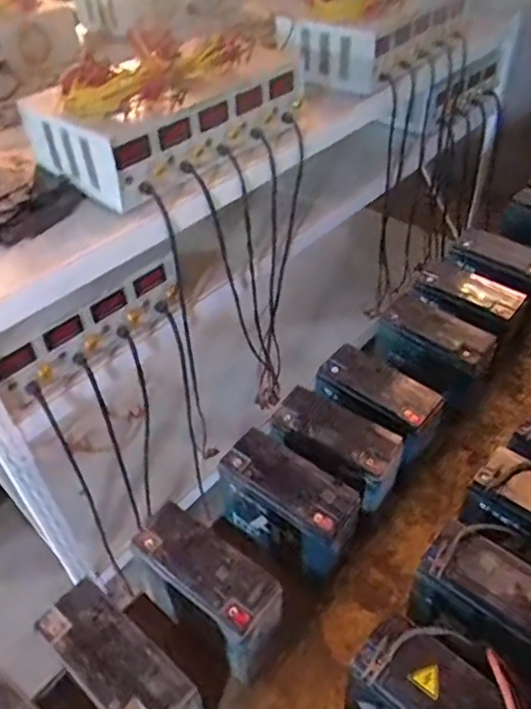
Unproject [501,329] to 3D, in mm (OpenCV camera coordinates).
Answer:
(409, -44, 1002)

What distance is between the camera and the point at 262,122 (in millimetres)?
1178

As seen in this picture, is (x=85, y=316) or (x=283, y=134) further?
(x=283, y=134)

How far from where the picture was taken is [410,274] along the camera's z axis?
200.4cm

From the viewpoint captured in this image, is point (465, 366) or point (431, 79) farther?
point (431, 79)

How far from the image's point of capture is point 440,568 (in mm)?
652

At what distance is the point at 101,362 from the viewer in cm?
111.5

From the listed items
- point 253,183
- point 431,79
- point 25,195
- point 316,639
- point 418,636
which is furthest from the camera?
point 431,79

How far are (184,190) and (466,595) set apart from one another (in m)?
0.803

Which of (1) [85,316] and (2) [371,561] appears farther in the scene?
(1) [85,316]

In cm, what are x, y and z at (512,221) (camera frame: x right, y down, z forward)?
(52.7, -28.4, 123.2)

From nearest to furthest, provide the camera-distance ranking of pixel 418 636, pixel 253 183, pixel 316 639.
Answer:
pixel 418 636 → pixel 316 639 → pixel 253 183

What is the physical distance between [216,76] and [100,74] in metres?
0.217

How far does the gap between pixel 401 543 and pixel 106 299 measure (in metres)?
0.668

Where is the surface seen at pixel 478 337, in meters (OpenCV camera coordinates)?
(0.340, -0.027, 0.920)

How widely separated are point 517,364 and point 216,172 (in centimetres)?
66.0

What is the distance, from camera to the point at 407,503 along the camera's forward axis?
866 millimetres

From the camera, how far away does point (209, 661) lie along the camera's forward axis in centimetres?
73.1

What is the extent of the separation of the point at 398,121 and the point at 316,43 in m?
0.311

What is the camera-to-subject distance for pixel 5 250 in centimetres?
94.4

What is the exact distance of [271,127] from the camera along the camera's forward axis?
3.909 ft

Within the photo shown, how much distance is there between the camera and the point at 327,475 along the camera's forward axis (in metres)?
0.739

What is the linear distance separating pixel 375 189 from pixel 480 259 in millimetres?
679
